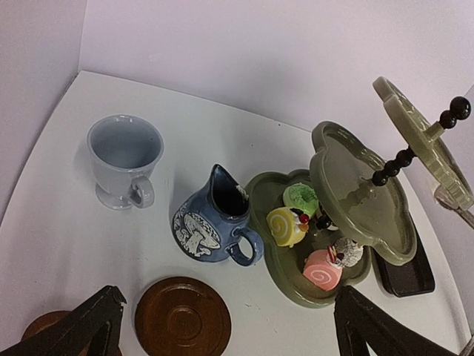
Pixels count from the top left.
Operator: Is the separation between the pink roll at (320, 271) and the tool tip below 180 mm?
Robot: No.
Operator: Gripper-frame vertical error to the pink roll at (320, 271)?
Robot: 181 mm down.
